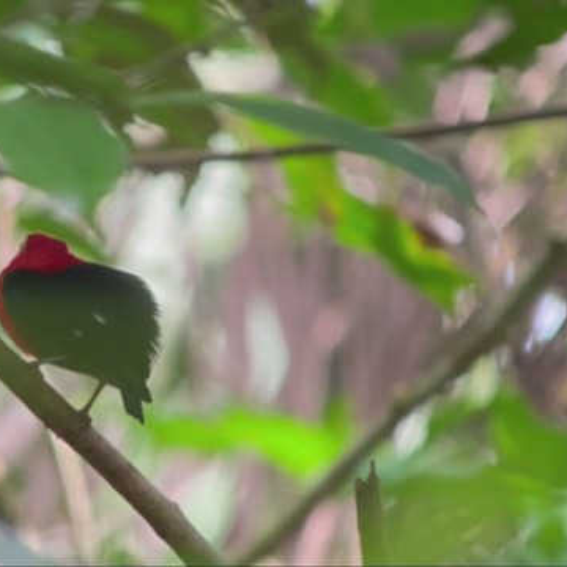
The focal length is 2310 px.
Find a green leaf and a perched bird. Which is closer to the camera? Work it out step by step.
Green leaf: at (328, 131), depth ≈ 87.6 cm
Perched bird: at (81, 317), depth ≈ 100.3 cm
Comparison: 87.6 < 100.3
Closer: green leaf
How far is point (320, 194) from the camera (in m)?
1.437
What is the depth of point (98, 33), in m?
1.251
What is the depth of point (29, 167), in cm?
79.0
